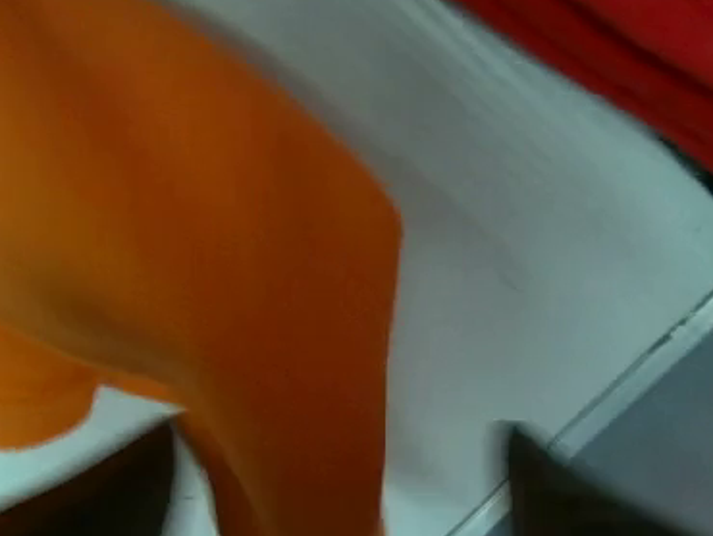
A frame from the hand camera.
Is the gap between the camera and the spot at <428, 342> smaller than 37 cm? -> yes
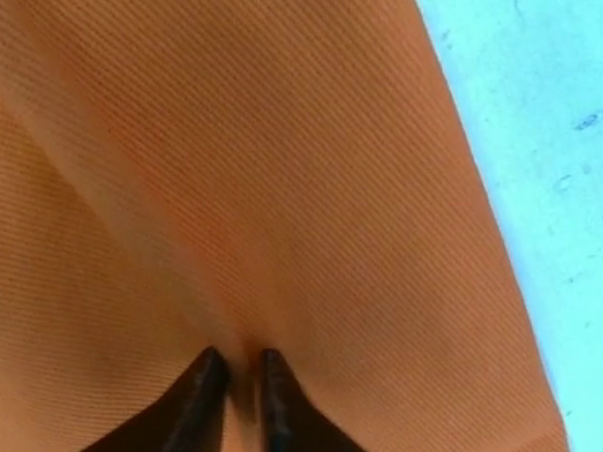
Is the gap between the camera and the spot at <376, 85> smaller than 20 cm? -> yes
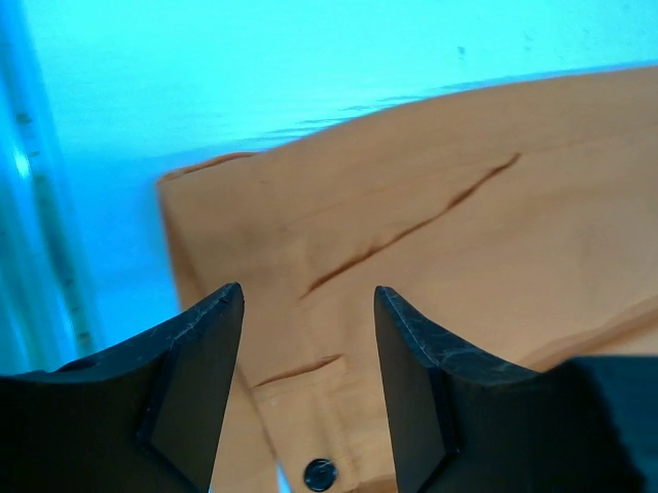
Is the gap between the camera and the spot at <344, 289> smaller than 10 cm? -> no
